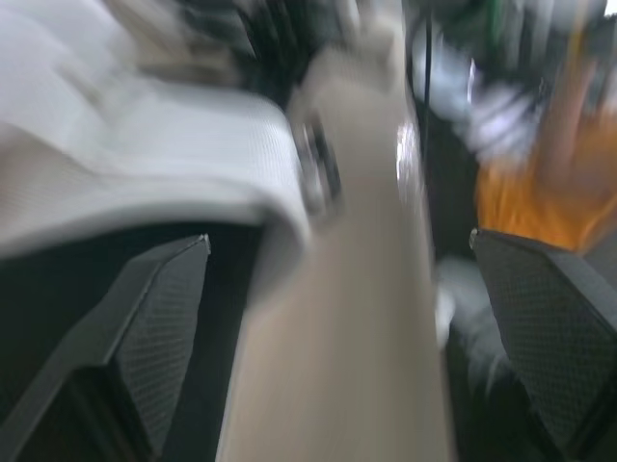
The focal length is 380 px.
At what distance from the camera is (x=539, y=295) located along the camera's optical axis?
2.88 inches

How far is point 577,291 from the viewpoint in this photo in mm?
64

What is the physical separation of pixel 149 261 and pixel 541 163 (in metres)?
1.051

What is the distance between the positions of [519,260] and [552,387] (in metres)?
0.026

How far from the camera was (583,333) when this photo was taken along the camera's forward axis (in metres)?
0.062

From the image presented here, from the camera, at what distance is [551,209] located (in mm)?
889

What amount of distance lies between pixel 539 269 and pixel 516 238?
1.4cm

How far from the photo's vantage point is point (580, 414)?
0.204 ft

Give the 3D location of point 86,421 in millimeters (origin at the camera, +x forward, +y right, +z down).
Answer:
(57, -34, 29)

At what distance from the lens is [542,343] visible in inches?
2.82

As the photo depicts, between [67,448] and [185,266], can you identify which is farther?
[185,266]

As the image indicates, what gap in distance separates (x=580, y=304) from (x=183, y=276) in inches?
2.96

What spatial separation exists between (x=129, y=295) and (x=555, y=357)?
7.7 cm

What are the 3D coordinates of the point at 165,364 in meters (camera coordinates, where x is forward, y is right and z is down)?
(0.071, -0.027, 0.025)

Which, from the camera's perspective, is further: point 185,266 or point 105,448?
point 185,266

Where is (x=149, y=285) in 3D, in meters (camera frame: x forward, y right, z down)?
(0.067, -0.029, 0.010)

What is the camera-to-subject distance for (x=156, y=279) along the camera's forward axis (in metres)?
0.069

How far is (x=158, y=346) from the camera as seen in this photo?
68mm

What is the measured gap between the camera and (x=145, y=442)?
6.2cm
